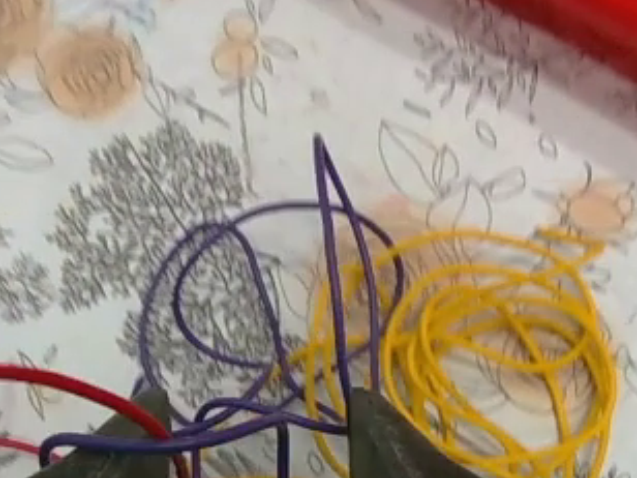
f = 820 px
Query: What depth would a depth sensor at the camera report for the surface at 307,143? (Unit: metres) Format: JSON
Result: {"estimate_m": 0.218}
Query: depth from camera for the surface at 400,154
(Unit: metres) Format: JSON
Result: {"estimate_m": 0.214}
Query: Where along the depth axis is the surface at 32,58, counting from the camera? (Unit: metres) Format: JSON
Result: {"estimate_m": 0.236}
